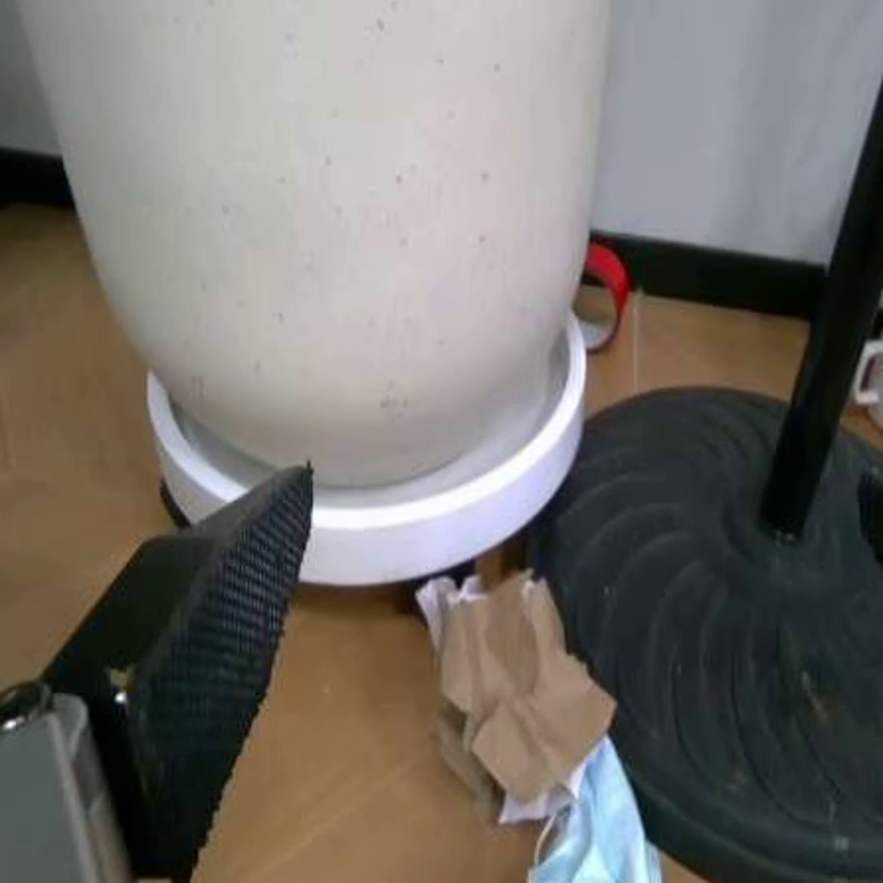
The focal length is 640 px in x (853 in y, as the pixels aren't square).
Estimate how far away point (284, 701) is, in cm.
49.4
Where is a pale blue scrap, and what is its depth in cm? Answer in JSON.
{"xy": [592, 852], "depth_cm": 39.4}
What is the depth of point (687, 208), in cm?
85.6
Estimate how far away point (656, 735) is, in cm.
43.5
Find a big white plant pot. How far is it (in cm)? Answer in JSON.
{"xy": [345, 234], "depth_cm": 35.8}
